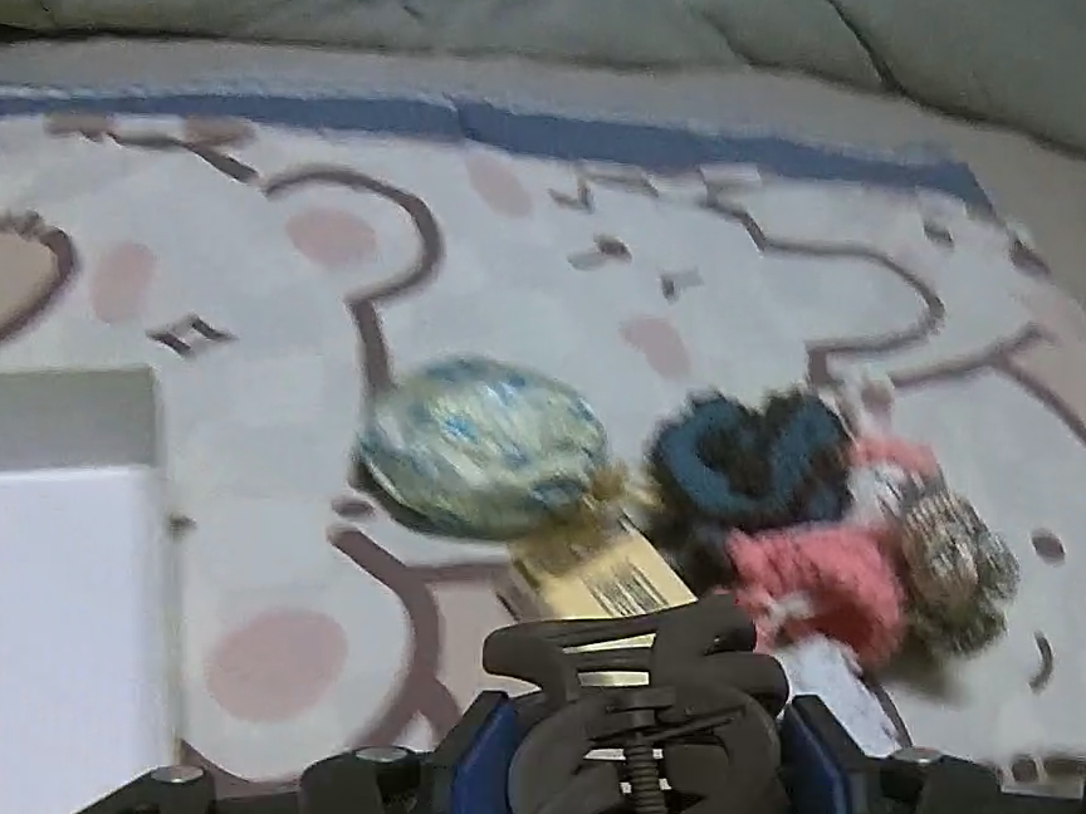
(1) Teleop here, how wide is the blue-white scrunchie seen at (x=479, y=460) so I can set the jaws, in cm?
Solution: 9.8 centimetres
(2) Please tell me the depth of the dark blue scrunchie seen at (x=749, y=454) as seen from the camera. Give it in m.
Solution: 0.360 metres
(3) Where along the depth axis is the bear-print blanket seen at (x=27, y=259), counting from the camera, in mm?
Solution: 354 millimetres
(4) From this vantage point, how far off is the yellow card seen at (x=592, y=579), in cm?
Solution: 32.2 centimetres
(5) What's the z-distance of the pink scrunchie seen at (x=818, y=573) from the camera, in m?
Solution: 0.338 metres
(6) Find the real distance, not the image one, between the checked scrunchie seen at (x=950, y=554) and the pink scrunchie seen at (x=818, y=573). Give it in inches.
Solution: 1.9 inches
